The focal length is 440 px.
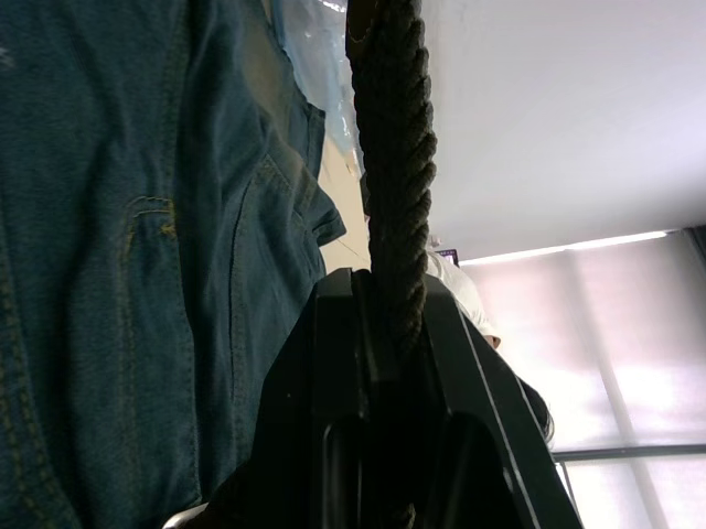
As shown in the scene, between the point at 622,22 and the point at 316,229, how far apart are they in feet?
2.79

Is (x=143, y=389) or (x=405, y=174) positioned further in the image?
(x=143, y=389)

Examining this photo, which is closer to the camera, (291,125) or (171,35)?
(171,35)

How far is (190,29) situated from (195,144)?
0.227 ft

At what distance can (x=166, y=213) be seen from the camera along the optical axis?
19.9 centimetres

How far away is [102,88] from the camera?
17.5 centimetres

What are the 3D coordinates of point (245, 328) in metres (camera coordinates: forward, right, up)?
(0.244, -0.058, -0.037)

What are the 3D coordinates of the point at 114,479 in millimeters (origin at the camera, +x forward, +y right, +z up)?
(142, -77, -72)

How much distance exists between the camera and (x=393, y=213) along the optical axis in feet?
0.22

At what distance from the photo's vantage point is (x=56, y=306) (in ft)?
0.45

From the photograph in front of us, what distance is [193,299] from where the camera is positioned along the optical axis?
20.6 cm

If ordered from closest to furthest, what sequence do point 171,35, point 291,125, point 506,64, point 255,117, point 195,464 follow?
point 195,464
point 171,35
point 255,117
point 291,125
point 506,64

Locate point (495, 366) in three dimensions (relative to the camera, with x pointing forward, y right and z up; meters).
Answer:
(0.063, 0.021, -0.015)

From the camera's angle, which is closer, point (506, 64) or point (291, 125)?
point (291, 125)

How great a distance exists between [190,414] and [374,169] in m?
0.16

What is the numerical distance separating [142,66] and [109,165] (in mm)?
62

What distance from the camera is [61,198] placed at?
0.15 meters

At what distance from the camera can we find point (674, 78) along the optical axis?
3.407 feet

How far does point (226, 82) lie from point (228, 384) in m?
0.17

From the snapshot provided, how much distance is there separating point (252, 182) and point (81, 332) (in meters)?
0.15

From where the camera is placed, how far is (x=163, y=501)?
15.8 cm

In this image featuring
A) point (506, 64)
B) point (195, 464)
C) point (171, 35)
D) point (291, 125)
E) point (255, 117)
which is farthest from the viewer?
point (506, 64)

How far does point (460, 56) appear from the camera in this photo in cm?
87.3
